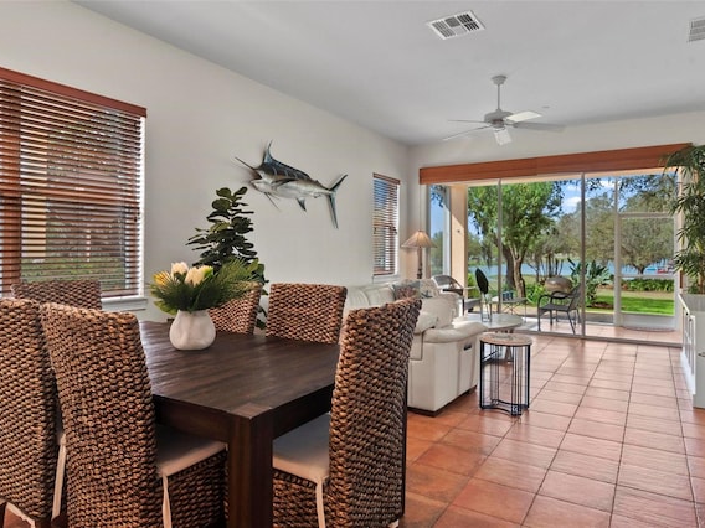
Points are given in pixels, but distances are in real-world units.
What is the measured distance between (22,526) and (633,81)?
19.3ft

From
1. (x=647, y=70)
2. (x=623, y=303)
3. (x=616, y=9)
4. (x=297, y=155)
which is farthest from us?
(x=623, y=303)

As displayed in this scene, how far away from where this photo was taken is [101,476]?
1.63 meters

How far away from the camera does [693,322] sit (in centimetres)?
403

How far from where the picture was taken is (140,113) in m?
3.75

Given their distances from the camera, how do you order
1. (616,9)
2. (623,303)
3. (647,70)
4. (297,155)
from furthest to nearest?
(623,303)
(297,155)
(647,70)
(616,9)

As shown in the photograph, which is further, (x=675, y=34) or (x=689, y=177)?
(x=689, y=177)

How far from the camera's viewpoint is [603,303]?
276 inches

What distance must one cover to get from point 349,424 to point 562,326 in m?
6.26

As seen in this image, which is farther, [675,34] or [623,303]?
[623,303]

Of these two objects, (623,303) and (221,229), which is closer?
(221,229)

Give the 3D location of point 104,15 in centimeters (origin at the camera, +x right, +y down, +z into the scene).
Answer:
(-180, -180, 350)

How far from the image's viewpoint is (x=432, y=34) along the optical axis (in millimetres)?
3772

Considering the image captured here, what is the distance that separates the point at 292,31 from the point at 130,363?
10.0 feet

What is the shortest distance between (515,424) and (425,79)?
3.28 meters

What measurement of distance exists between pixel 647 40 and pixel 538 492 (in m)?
3.57

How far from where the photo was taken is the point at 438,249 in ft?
26.1

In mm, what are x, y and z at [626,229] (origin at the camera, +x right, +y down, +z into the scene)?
(3831, -478, 6823)

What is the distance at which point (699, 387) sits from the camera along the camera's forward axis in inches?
152

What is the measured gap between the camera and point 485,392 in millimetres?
4283

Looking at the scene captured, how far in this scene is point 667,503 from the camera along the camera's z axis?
239cm

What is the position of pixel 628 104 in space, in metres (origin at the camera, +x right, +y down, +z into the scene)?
(3.21, -1.85, 5.66)

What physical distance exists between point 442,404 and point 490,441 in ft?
1.94
